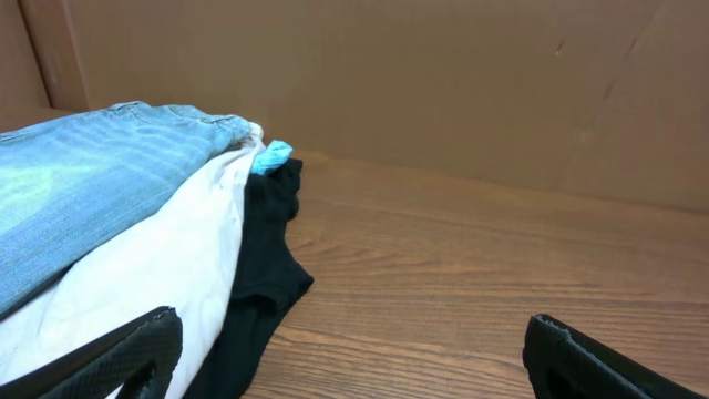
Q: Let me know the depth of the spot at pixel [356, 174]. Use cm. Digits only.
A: 56
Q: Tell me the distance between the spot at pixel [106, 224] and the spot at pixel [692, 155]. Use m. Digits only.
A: 0.83
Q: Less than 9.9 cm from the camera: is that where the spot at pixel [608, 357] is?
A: yes
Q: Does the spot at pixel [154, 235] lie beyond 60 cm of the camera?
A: no
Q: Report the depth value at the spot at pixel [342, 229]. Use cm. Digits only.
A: 43
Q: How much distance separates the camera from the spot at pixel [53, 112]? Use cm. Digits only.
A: 59
